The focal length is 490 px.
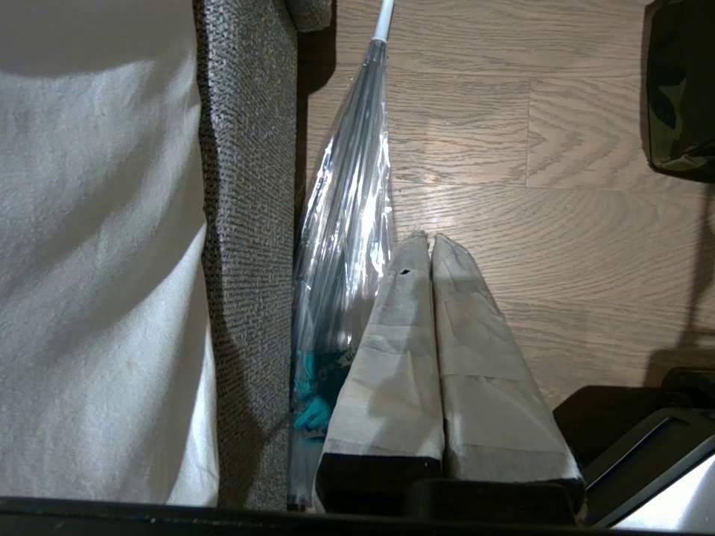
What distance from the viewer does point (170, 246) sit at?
22.2cm

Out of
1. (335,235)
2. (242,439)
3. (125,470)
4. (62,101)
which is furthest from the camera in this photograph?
(335,235)

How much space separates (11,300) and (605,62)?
2.075 feet

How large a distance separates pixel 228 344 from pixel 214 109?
135mm

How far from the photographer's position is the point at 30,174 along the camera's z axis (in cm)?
13.6

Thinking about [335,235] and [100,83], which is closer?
[100,83]

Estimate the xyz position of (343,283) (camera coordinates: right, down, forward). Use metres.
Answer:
(-0.014, 0.016, 0.520)

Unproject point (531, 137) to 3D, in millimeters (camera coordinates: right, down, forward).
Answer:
(208, -156, 568)

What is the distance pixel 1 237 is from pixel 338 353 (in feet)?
1.284

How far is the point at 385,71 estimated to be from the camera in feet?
1.912

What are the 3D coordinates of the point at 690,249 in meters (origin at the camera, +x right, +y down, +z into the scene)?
(0.398, -0.023, 0.554)

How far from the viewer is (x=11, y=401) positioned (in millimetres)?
135

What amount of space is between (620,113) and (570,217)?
138mm

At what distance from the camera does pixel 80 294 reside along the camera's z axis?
0.524 feet

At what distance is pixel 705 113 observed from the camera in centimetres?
44.9

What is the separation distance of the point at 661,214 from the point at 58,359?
615 mm

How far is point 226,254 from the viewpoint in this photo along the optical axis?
28.9cm

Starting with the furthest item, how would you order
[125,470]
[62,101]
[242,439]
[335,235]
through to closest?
[335,235], [242,439], [125,470], [62,101]

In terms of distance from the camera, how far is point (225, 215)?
287 mm

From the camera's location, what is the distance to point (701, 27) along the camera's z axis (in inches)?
17.92

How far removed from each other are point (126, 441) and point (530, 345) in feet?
1.612

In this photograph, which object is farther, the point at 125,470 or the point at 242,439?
the point at 242,439

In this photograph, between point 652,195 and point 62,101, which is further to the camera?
point 652,195
